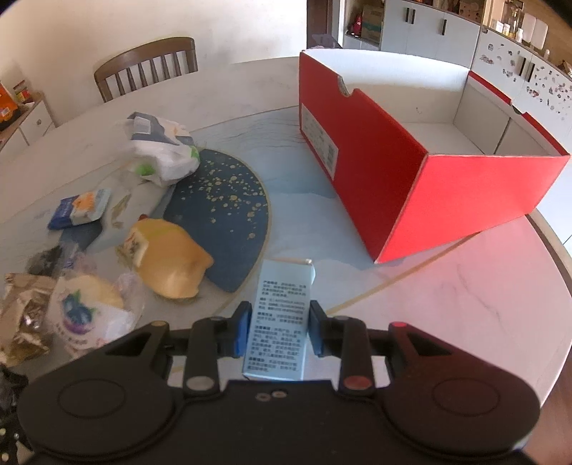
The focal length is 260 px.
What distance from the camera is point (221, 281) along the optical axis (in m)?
0.20

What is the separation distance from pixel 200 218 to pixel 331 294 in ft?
0.45

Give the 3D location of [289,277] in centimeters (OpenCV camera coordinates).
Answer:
(0.5, 1.7, 14.0)

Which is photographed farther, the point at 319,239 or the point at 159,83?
the point at 159,83

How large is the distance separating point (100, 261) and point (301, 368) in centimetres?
21.3

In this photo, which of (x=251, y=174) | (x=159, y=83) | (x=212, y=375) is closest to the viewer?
(x=212, y=375)

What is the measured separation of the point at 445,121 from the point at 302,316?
415mm

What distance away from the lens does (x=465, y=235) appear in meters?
0.21

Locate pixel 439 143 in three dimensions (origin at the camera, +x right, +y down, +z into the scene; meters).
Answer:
(0.228, -0.144, 0.310)

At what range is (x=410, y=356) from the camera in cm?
6.5

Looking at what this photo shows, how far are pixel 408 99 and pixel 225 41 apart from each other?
1044 millimetres

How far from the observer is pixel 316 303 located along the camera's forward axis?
5.21 inches

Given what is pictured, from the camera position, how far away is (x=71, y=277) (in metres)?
0.15

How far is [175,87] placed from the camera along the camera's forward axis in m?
0.45

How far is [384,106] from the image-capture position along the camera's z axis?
1.011 feet

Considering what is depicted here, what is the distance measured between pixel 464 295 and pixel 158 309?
0.25m

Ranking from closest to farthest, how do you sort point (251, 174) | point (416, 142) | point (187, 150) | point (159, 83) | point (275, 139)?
point (416, 142)
point (187, 150)
point (251, 174)
point (275, 139)
point (159, 83)

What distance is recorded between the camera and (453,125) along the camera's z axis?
0.34 m

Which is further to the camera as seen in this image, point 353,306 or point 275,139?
point 275,139

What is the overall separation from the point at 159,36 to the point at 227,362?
125.0 centimetres

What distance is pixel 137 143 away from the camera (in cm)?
21.0

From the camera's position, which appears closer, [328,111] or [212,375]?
[212,375]

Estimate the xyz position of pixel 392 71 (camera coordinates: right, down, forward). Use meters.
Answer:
(0.143, -0.222, 0.265)
